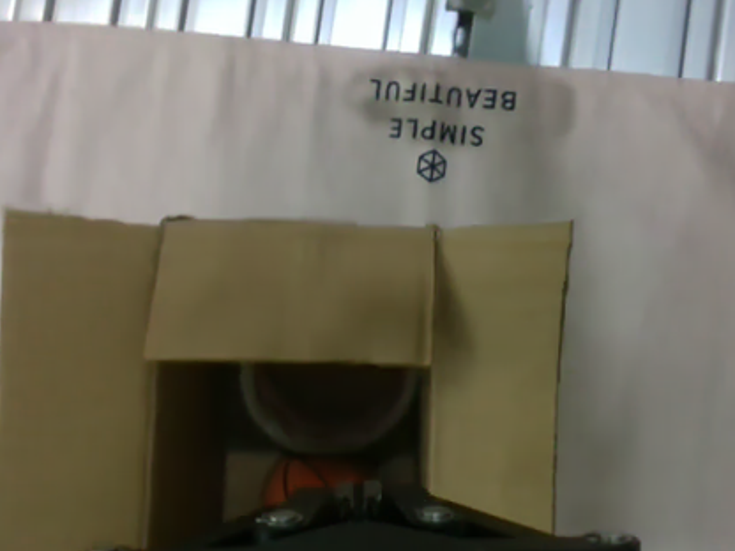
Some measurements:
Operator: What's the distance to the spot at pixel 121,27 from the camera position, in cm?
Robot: about 46.0 centimetres
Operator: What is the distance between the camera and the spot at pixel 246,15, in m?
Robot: about 0.462 metres
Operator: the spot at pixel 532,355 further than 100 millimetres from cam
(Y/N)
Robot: Y
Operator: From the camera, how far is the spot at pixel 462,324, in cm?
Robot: about 29.0 centimetres
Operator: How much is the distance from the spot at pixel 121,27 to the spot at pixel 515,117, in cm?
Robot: about 23.0 centimetres
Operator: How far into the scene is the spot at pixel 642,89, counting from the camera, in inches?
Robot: about 17.4 inches
